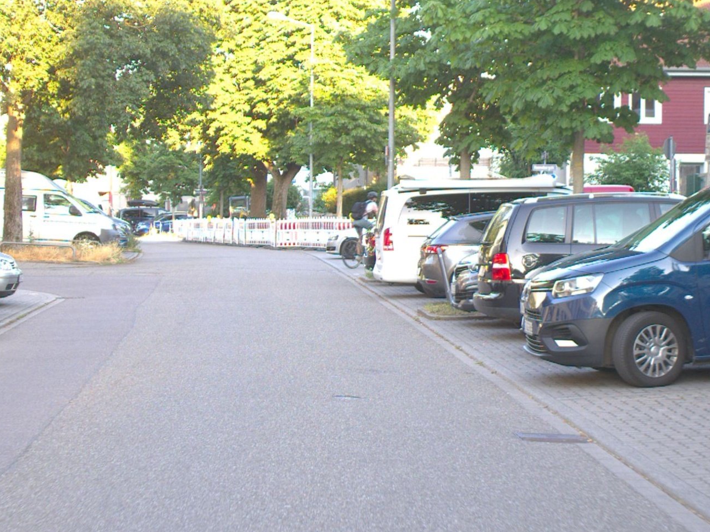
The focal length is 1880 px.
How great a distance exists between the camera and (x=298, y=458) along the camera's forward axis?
11.8 meters

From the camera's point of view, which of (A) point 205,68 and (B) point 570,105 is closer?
(B) point 570,105

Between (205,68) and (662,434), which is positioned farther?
(205,68)

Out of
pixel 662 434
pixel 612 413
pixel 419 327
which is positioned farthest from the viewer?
pixel 419 327

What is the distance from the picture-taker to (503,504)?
1019cm

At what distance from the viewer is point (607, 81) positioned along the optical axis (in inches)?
1018

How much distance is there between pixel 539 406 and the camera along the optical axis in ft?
51.3

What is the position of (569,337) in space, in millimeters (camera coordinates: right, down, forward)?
(1826, 609, 16057)

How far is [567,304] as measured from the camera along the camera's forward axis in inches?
637

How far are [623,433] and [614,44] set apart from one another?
13.0 meters

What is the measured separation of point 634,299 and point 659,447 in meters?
3.24

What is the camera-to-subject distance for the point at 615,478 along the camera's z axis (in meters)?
11.4

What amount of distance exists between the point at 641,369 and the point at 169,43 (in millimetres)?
34710

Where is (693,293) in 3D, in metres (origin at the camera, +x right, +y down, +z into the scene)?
(2.84, 0.23, 15.81)

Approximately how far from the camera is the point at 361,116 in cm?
6944

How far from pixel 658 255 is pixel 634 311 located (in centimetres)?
61

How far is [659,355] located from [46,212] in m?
40.4

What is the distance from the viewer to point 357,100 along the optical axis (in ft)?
229

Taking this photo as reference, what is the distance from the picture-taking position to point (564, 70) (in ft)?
85.1

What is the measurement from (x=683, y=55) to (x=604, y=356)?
1102cm

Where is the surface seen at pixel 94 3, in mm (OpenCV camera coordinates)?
(-6898, -6923, 49845)

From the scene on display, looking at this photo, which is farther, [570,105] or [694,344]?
[570,105]

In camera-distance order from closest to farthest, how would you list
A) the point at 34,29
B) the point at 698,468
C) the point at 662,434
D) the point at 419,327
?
the point at 698,468, the point at 662,434, the point at 419,327, the point at 34,29
